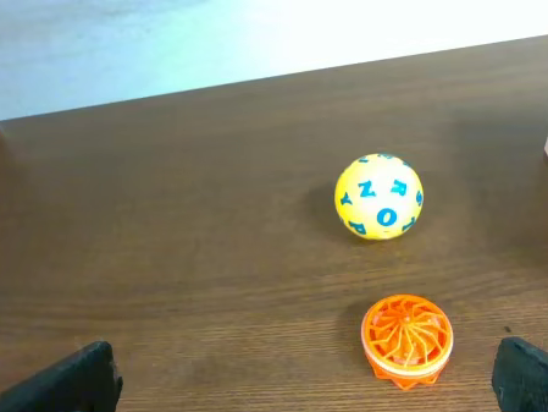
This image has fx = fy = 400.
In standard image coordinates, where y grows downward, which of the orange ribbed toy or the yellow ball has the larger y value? the orange ribbed toy
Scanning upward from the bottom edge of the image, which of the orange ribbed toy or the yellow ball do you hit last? the yellow ball
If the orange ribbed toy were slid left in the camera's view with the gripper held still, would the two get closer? yes
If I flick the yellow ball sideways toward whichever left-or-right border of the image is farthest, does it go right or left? left
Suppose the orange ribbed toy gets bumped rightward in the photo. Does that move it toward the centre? no
